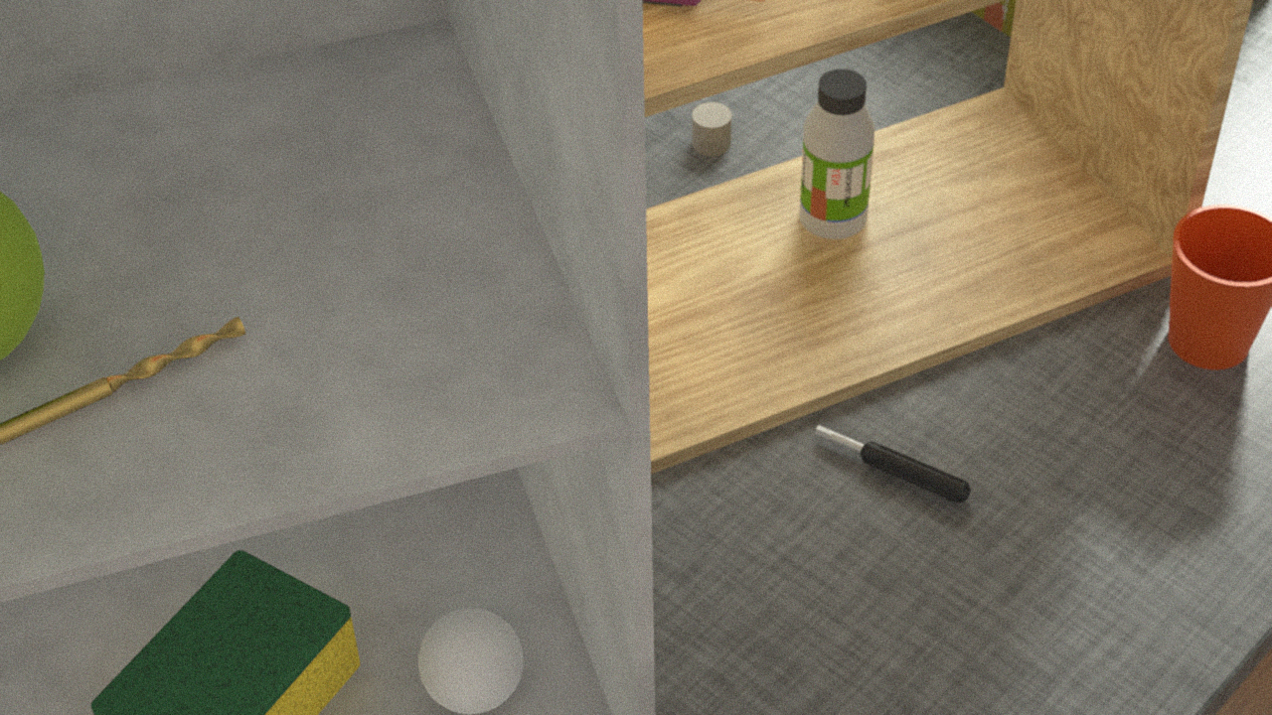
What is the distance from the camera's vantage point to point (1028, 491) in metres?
1.219

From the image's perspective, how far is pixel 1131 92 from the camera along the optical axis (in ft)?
4.310

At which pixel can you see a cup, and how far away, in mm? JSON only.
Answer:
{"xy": [1212, 305], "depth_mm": 1236}

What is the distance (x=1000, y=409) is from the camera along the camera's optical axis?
126.4 centimetres

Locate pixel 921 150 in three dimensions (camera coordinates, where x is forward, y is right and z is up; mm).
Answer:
(1413, 195, 142)

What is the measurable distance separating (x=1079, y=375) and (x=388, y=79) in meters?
0.625

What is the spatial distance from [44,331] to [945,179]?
81.0 cm

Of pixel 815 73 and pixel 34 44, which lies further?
pixel 815 73

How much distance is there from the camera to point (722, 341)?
129.1 cm

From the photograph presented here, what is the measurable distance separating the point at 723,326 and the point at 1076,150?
28.8cm

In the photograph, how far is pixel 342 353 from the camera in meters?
0.693

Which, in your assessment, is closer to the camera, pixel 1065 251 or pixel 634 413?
pixel 634 413

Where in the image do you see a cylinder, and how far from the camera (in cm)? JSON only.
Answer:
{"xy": [712, 129], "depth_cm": 141.3}

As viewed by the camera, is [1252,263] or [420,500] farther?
[1252,263]

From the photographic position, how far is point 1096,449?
1.240 metres

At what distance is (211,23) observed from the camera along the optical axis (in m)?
0.785

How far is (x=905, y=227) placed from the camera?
4.462 feet

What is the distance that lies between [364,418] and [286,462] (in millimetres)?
30

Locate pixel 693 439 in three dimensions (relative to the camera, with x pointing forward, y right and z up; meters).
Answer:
(1.235, 0.034, -0.049)
